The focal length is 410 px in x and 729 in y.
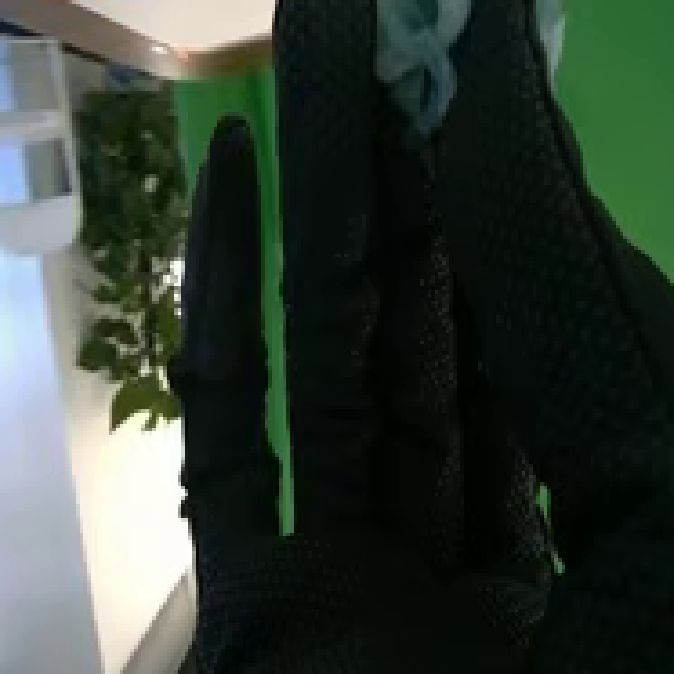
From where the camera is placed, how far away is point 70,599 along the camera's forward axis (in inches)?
106.19

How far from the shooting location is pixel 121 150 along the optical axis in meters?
2.508

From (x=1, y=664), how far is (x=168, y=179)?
205.4 cm

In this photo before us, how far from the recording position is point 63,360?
2.510 m

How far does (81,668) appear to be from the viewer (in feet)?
9.036

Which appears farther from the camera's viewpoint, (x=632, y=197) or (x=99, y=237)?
(x=99, y=237)

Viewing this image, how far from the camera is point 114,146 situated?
8.194ft

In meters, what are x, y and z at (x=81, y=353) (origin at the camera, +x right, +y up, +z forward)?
(-1.533, -0.054, 2.566)

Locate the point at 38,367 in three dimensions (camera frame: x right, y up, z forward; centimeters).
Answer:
(-175.4, -10.1, 252.4)

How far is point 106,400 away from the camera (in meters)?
2.753

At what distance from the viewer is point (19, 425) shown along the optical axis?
2.577 meters

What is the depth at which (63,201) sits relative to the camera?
2316 mm

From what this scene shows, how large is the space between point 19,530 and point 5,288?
0.853 m

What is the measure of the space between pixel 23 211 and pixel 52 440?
0.772 m

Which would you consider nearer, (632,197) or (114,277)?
(632,197)

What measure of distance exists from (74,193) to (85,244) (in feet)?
0.884

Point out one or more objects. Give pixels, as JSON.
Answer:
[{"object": "pale blue flower", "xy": [422, 19]}]
